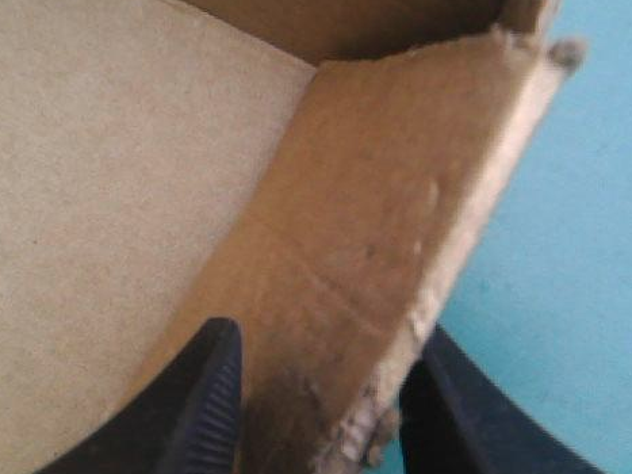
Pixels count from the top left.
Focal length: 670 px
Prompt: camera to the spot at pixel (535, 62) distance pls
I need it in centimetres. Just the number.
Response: 9.0

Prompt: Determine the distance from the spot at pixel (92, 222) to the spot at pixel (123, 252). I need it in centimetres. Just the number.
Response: 1.3

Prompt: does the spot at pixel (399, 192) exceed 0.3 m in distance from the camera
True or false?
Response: false

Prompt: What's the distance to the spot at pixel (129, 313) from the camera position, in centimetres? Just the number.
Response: 19.9

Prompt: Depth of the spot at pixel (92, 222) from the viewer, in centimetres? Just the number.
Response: 19.9

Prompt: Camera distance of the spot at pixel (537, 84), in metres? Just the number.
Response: 0.090

